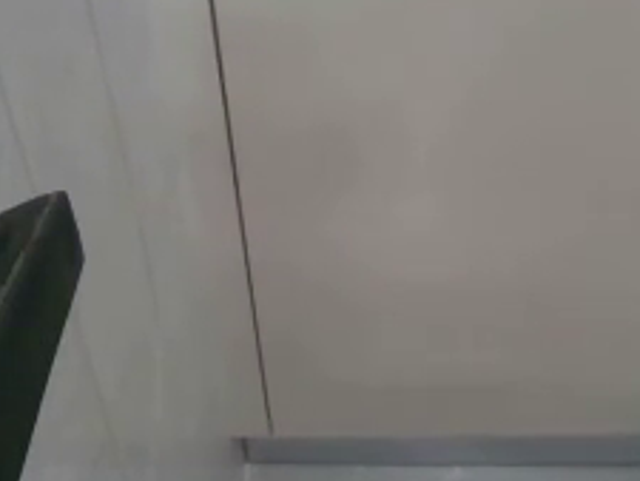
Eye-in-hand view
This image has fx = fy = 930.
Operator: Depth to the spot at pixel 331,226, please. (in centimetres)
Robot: ~60.1 centimetres
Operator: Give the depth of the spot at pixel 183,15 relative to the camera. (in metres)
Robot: ~0.507 metres
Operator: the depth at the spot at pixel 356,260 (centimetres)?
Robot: ~61.8 centimetres
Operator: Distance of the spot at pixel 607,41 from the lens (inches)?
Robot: ~20.2 inches
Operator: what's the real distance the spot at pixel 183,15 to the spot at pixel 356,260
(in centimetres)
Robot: ~20.1 centimetres
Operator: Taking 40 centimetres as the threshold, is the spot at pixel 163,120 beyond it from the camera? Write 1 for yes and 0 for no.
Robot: 1
